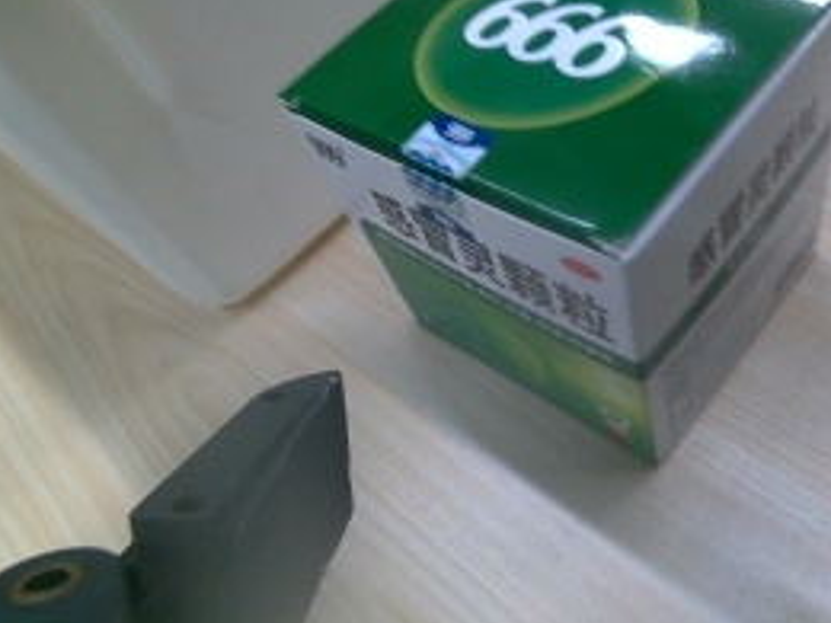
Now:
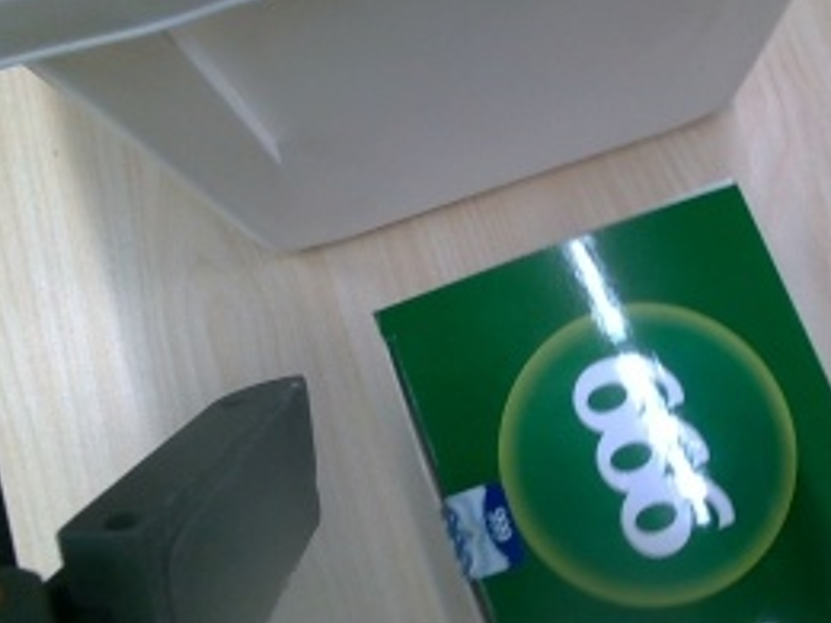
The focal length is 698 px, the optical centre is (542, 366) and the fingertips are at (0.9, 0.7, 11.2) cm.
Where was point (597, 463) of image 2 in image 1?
[514, 57]
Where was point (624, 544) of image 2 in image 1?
[576, 79]
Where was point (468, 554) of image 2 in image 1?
[445, 167]
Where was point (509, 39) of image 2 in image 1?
out of view
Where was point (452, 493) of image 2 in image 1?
[405, 140]
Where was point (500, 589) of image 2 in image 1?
[489, 166]
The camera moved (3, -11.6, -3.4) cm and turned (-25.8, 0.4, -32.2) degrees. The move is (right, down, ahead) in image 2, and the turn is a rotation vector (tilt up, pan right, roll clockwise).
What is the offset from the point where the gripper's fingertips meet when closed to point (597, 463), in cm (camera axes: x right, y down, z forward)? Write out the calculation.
Match in image 1: (514, 57)
Lens distortion: small
Corrected for the turn = (514, 57) rotated by (25.8, -0.4, 32.2) degrees = (843, -382)
Shift in y = -382 - 463 = -845 px
Pixels from centre = -382 - 366 = -748 px
Depth = (focal length · move down - pixels from centre · move ahead) / shift = (698 · (-11.6) - (-748) · (-3.4)) / (-845) = (-8096.8 - 2543.2) / (-845) = -10640 / (-845) = 12.6 cm
Right of the camera = (x - centre x) · depth / focal length = (597 - 542) · 12.6 / 698 = 1.0 cm
Down from the camera = (y - centre y) · depth / focal length = (463 - 366) · 12.6 / 698 = 1.8 cm
Offset = (right, down, depth) - fingertips = (1.0, 1.8, 12.6) - (0.9, 0.7, 11.2) = (0.1, 1.1, 1.4) cm
Between the fingers? maybe
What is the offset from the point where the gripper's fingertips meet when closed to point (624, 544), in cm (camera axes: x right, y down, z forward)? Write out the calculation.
Match in image 1: (576, 79)
Lens distortion: small
Corrected for the turn = (576, 79) rotated by (25.8, -0.4, 32.2) degrees = (889, -292)
Shift in y = -292 - 544 = -836 px
Pixels from centre = -292 - 366 = -658 px
Depth = (focal length · move down - pixels from centre · move ahead) / shift = (698 · (-11.6) - (-658) · (-3.4)) / (-836) = (-8096.8 - 2237.2) / (-836) = -10334 / (-836) = 12.4 cm
Right of the camera = (x - centre x) · depth / focal length = (624 - 542) · 12.4 / 698 = 1.5 cm
Down from the camera = (y - centre y) · depth / focal length = (544 - 366) · 12.4 / 698 = 3.2 cm
Offset = (right, down, depth) - fingertips = (1.5, 3.2, 12.4) - (0.9, 0.7, 11.2) = (0.6, 2.5, 1.2) cm
Between the fingers? no
